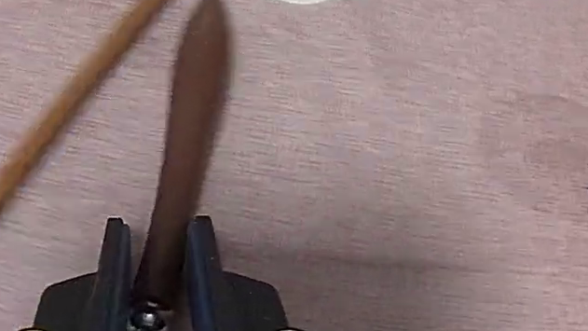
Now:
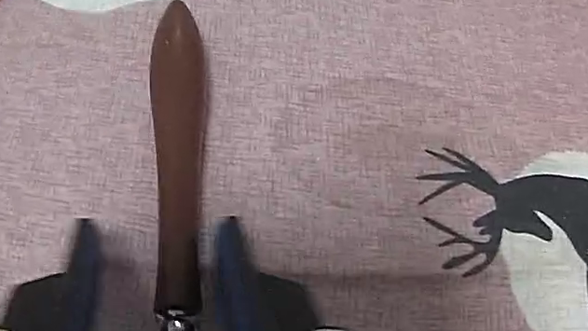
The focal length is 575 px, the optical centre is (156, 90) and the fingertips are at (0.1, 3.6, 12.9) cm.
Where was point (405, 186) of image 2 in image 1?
[583, 195]
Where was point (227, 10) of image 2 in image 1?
[421, 18]
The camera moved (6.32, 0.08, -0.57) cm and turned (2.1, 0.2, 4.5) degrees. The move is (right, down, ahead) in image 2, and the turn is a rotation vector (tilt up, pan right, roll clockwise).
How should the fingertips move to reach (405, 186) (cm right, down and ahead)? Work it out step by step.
In image 1: (583, 195)
Lens distortion: too large to triangulate
Depth ≈ 13.9 cm
Right of the camera ≈ 6.5 cm
Down from the camera ≈ 2.5 cm
Offset = (right, down, depth) - fingertips = (6.5, 2.5, 13.9) - (0.1, 3.6, 12.9) = (6.4, -1.1, 1.0) cm
Between the fingers? no
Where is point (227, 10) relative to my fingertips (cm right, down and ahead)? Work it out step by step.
In image 1: (421, 18)
Lens distortion: too large to triangulate
Depth ≈ 18.5 cm
Right of the camera = (x - centre x) · depth / focal length = (227 - 156) · 18.5 / 575 = 2.3 cm
Down from the camera = (y - centre y) · depth / focal length = (10 - 90) · 18.5 / 575 = -2.6 cm
Offset = (right, down, depth) - fingertips = (2.3, -2.6, 18.5) - (0.1, 3.6, 12.9) = (2.2, -6.2, 5.6) cm
Between the fingers? no
